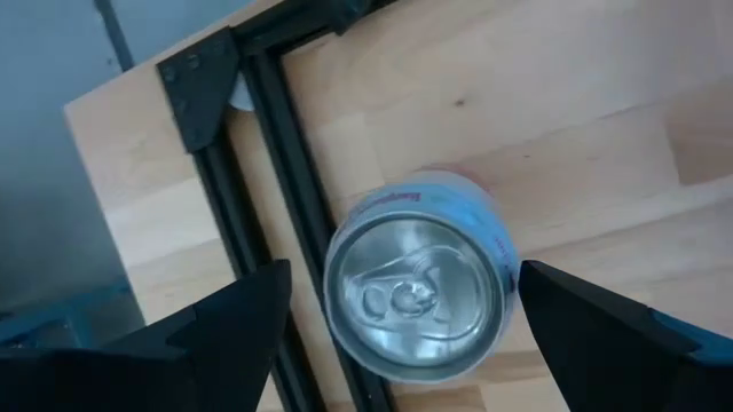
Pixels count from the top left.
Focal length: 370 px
- How far should you strafe to line up with the can?
- Close to 5mm right.
- distance camera the can
- 111mm.
- In the gripper frame, where vertically is the can compared with the gripper's line of pointing?
- Looks like 3mm down.
